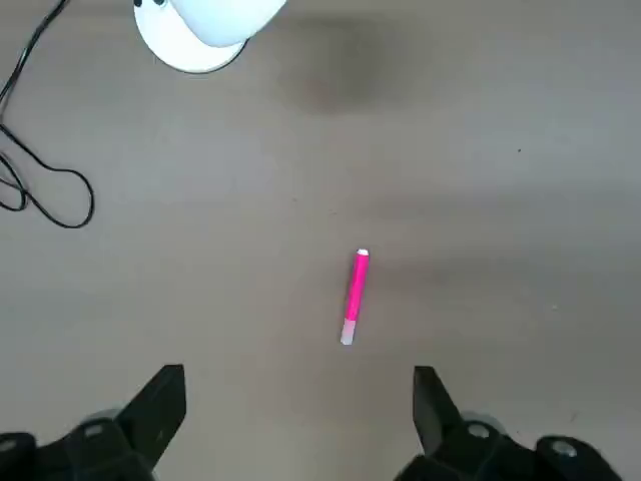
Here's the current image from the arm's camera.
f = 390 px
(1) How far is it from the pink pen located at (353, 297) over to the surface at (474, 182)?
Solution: 8.6 inches.
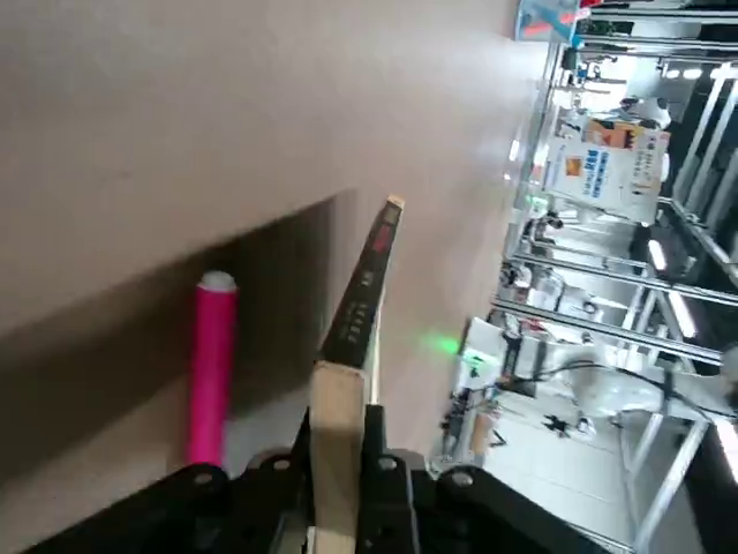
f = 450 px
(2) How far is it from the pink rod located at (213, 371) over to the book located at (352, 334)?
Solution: 4.2 inches.
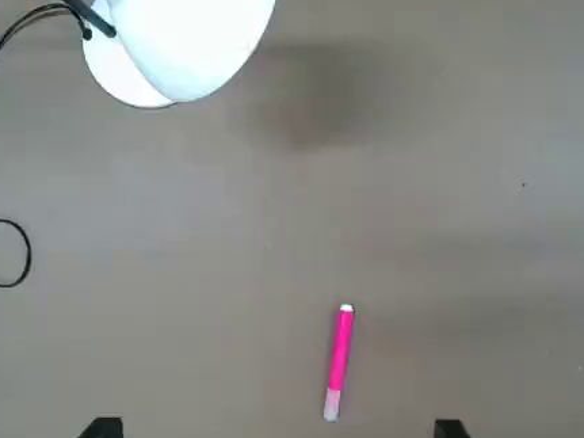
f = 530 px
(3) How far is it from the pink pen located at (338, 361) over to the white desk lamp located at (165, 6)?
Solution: 16.2 inches.
